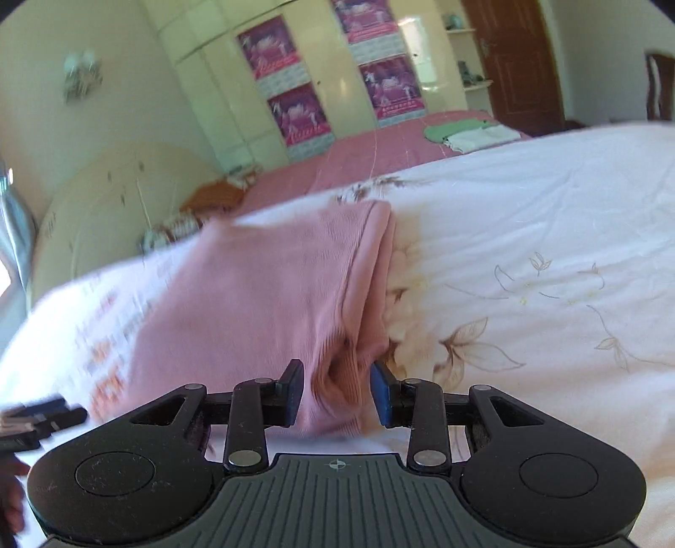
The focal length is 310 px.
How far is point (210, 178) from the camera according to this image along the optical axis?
2.231m

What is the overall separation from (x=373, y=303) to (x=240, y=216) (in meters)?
1.454

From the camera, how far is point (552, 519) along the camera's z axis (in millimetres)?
33

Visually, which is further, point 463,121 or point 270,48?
point 270,48

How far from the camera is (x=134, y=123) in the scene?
4.879ft

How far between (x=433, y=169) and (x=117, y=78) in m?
2.193

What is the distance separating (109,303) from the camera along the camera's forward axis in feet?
1.684

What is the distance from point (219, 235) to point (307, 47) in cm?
226.9

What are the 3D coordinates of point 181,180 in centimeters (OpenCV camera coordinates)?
(-107.6, -76.5, 188.5)

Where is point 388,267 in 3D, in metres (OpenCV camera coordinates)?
(0.044, -0.021, 0.274)

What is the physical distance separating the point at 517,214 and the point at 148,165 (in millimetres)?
2019

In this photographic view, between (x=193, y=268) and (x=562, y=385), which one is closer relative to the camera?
(x=562, y=385)

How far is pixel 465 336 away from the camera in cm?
19.5

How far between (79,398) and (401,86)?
251.3 cm

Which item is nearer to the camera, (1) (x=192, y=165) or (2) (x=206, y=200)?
(2) (x=206, y=200)

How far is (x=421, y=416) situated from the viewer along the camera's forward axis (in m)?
0.075

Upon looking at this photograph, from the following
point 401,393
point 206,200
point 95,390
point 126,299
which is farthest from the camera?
point 206,200

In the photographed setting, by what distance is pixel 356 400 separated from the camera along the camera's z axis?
0.161 meters

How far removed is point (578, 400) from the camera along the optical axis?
12.9 centimetres

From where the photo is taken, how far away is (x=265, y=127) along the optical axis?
2.243 meters

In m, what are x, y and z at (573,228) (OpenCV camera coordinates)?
(0.210, -0.057, 0.221)

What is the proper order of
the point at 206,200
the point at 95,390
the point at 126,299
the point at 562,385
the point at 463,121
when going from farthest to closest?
the point at 206,200 → the point at 463,121 → the point at 126,299 → the point at 95,390 → the point at 562,385

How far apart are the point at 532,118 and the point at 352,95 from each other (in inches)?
70.85
